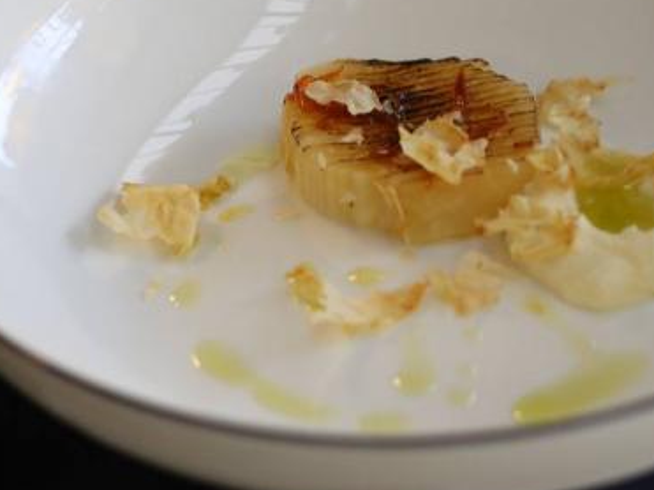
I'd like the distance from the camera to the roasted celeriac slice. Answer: 49.8 cm
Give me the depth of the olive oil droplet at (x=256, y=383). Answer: 46.9 cm
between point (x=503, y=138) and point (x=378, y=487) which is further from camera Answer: point (x=503, y=138)
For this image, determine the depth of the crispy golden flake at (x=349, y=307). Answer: 48.3 cm
